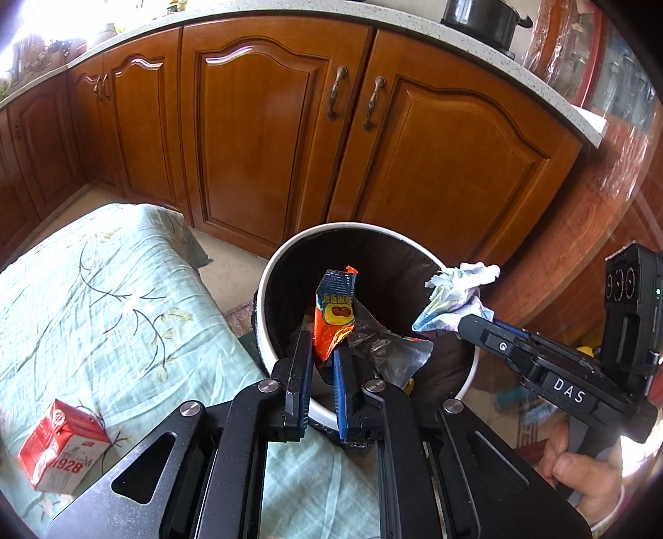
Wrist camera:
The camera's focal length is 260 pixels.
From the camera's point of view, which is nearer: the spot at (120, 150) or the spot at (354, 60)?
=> The spot at (354, 60).
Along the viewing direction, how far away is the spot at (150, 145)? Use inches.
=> Around 24.5 inches.
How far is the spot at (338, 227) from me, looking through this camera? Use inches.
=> Around 10.0 inches.
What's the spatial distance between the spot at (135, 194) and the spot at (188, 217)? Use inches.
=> Around 13.1 inches.
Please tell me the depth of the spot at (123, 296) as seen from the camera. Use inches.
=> Around 7.4 inches.
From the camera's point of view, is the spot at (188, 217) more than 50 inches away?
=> Nope.
